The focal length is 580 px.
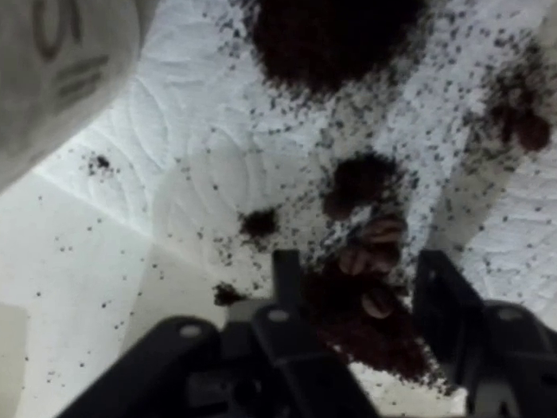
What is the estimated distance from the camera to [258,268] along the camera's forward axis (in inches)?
6.97

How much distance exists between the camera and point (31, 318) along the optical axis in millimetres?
185

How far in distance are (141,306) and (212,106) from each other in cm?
6.7

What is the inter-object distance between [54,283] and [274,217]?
0.241ft

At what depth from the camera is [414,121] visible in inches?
6.47

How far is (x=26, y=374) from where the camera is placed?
0.624ft

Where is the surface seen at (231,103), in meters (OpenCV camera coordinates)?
(-0.013, -0.030, 0.164)

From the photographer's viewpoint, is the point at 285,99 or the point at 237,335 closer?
the point at 237,335

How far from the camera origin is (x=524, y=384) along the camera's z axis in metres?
0.097

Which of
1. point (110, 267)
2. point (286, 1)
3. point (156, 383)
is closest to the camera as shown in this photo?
point (156, 383)

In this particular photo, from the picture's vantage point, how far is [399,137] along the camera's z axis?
0.166 metres

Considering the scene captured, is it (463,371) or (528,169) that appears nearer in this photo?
(463,371)

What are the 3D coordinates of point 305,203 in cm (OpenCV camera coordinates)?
(0.8, -0.2, 17.1)

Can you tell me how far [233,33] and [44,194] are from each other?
2.90 inches

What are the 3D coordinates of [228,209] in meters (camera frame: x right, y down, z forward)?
(-0.015, 0.000, 0.173)

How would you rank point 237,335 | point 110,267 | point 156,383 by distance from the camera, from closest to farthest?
point 156,383 < point 237,335 < point 110,267

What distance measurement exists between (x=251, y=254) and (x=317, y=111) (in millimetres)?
46

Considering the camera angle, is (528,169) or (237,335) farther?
(528,169)

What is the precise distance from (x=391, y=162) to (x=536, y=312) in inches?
2.56

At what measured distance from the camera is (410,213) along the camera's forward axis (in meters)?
0.171

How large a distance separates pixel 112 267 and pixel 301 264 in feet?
0.192

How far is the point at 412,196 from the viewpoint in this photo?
17.0cm

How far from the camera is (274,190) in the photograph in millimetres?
170
